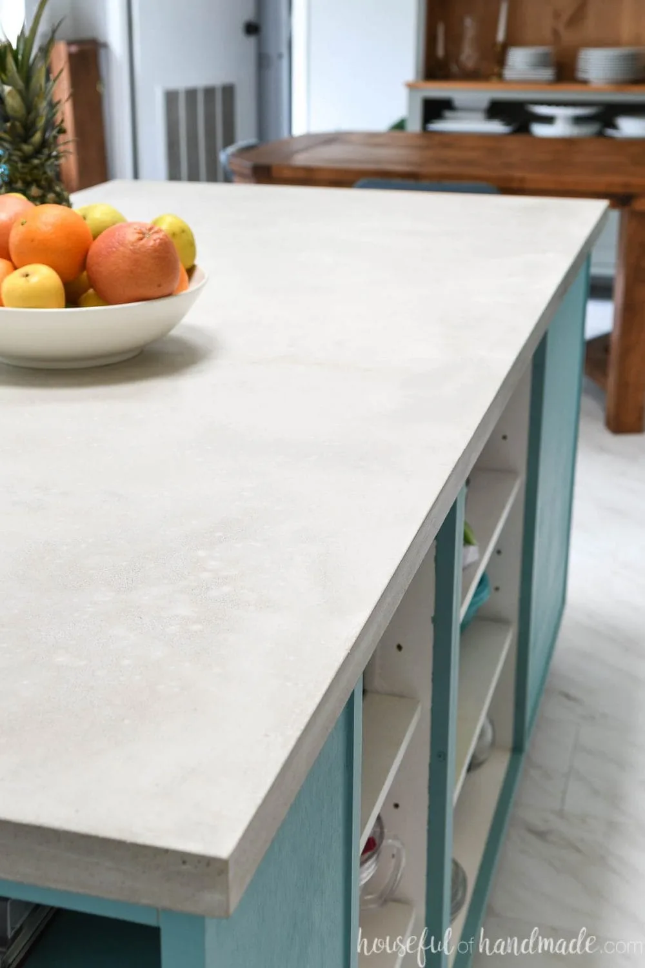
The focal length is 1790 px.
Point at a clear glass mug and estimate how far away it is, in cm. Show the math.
Position in the image: (373, 863)
Edge pixels: (375, 906), (380, 816)
Apparent size = √((380 - 375)² + (906 - 816)²) = 90 px
True size ≈ 10.6 cm
Distance from the camera = focal length · true size / apparent size = 1790 · 10.6 / 90 = 210.8 cm
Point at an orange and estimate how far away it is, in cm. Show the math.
Position in the image: (133, 263)
Edge pixels: (87, 264), (180, 262)
Apparent size = √((180 - 87)² + (264 - 262)²) = 93 px
True size ≈ 10.6 cm
Distance from the camera = focal length · true size / apparent size = 1790 · 10.6 / 93 = 204.0 cm
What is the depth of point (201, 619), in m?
1.601
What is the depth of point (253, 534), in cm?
171.1
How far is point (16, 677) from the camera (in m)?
1.532
